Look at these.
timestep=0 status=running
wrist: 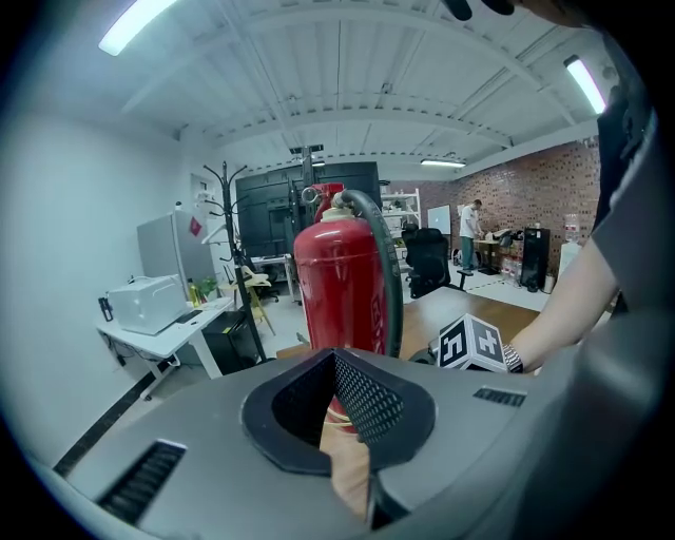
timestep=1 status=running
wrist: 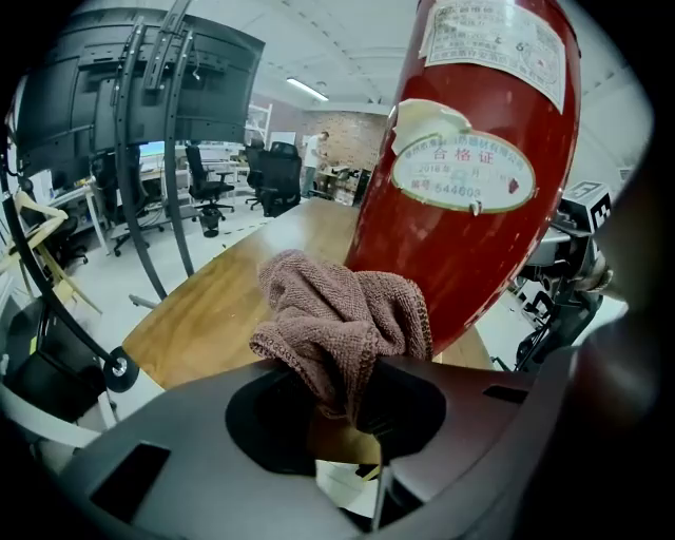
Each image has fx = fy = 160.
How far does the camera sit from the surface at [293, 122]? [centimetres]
around 360 centimeters
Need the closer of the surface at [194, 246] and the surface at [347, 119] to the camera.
the surface at [194, 246]
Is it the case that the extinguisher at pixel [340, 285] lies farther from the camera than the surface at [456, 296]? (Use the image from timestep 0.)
no
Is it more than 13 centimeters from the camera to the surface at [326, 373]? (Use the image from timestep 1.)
no
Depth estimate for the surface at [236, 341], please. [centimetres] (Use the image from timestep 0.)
around 111 centimeters
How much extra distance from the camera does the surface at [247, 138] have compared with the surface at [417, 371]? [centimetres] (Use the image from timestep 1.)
around 245 centimeters
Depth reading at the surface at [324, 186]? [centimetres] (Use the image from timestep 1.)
around 391 centimeters
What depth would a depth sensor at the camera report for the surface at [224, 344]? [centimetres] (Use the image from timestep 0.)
around 105 centimeters
